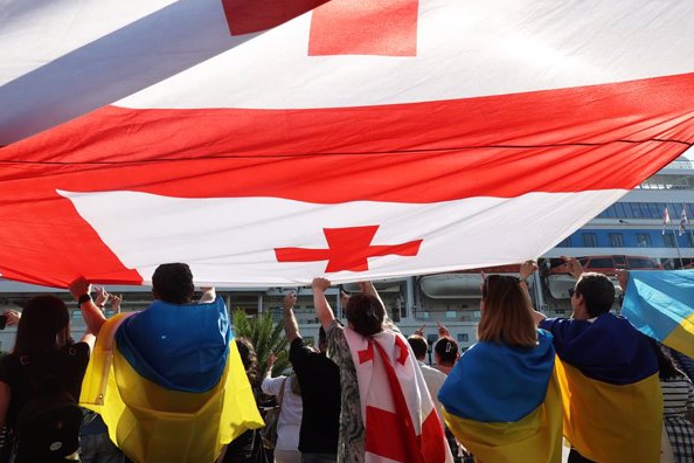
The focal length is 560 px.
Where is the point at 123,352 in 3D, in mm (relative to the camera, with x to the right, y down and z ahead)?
(-1072, 579, 2736)

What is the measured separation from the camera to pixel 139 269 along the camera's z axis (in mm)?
3367

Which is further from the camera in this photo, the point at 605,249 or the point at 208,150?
the point at 605,249

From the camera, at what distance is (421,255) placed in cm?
371

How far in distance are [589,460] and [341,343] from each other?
138cm

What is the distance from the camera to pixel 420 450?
9.30 ft

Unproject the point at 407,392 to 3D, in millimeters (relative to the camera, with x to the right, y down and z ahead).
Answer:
(308, 821, 2884)

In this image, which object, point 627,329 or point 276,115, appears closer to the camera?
point 276,115

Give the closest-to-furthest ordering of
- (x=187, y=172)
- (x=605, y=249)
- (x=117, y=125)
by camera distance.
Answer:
(x=117, y=125) < (x=187, y=172) < (x=605, y=249)

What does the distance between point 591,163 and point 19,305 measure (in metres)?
53.7

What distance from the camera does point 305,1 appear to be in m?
1.44

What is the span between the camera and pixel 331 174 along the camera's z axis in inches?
101

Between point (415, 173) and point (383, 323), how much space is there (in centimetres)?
93

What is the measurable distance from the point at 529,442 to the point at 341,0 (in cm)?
213

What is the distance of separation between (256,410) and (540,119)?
7.25ft

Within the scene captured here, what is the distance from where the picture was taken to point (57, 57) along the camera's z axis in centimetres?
143

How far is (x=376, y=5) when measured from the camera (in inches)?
70.7

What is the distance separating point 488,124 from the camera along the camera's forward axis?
2352 mm

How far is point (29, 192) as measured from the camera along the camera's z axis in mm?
2334

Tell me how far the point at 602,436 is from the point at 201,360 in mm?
2018

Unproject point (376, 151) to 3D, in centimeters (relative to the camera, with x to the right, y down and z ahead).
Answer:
(13, -35, 243)

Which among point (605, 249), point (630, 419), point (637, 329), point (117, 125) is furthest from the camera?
point (605, 249)

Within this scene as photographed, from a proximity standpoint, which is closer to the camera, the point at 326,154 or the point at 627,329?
the point at 326,154
